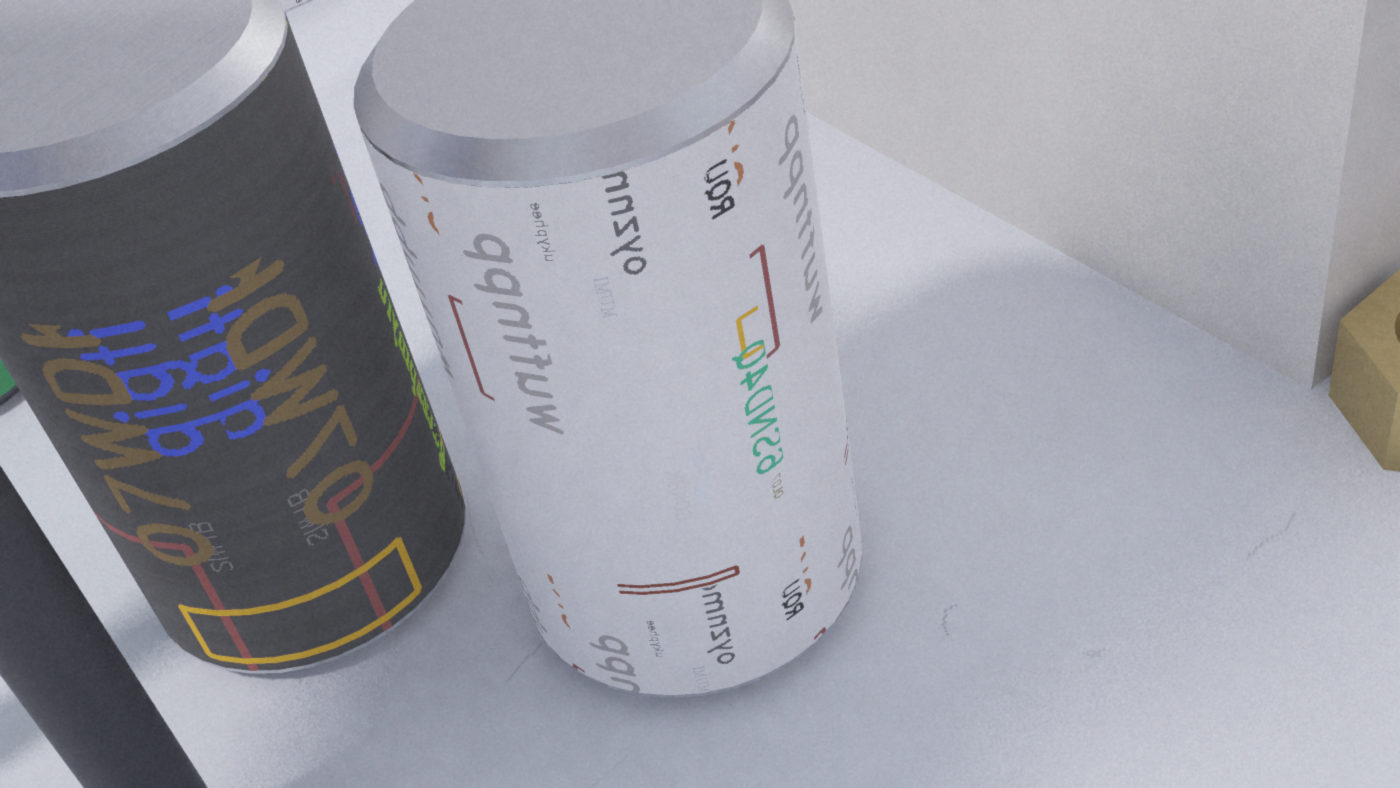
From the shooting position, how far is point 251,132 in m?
0.241

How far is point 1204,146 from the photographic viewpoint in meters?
0.310

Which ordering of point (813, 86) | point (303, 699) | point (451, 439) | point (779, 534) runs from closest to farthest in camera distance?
point (779, 534) < point (303, 699) < point (451, 439) < point (813, 86)

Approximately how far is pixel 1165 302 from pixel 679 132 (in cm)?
17.2

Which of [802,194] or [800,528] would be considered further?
[800,528]

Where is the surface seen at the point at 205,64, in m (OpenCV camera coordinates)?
(-0.075, -0.050, 0.238)

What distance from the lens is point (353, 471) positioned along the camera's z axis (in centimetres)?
28.2

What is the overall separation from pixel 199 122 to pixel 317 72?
10.34 inches

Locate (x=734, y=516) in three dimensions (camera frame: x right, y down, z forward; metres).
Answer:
(0.006, 0.020, 0.256)

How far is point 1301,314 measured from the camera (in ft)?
1.025

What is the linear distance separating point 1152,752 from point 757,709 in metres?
0.069

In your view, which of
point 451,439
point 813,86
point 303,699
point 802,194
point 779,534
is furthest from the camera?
point 813,86

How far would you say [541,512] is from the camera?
0.259 m

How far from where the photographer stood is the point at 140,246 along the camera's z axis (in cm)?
23.7

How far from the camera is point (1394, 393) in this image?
290mm

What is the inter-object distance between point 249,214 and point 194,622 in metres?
0.091

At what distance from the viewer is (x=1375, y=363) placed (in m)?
0.296

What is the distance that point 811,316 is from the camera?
24.9cm

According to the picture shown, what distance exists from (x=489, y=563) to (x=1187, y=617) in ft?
0.447

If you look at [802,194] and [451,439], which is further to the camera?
[451,439]

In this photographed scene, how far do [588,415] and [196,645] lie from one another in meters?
0.114

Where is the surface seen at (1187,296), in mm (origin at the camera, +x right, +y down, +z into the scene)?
(105, -21, 338)
